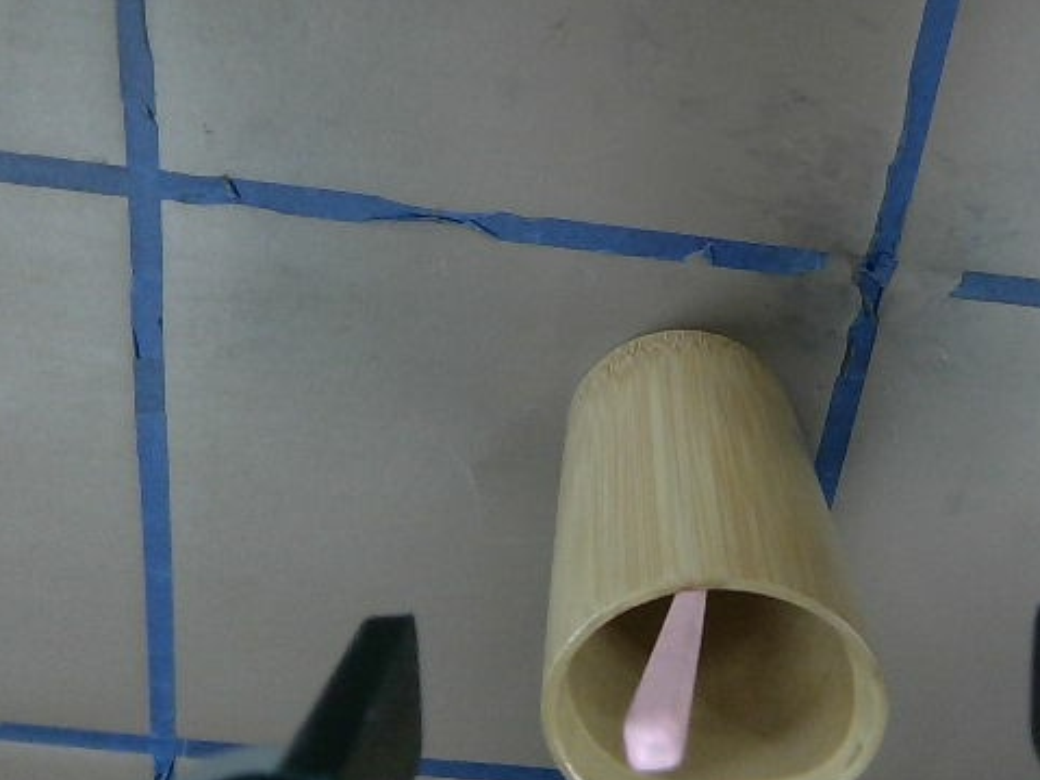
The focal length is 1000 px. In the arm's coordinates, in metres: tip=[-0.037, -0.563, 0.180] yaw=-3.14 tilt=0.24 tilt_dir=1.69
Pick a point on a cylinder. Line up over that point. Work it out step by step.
Cylinder: pixel (687, 485)
Where the gripper would land: (666, 272)
Error right in the image ≈ 0.001 m
Error up in the image ≈ -0.026 m
Image right, in the arm's axes = (cos(yaw), sin(yaw)) = (cos(-3.14), sin(-3.14)) = (-1.000, -0.002)
Image up, in the arm's axes = (-sin(yaw), cos(yaw)) = (0.002, -1.000)
Move = error right × image right + error up × image up = 0.001 × (-1.000, -0.002) + (-0.026) × (0.002, -1.000) = (-0.001, 0.026) m
New position = tip + move = (-0.037, -0.563) + (-0.001, 0.026) = (-0.038, -0.537) m
Distance to move = √((-0.001)² + 0.026²) = 0.026 m
Lined up before the move (within 0.02 m)? 0.026 ≥ 0.02, so no
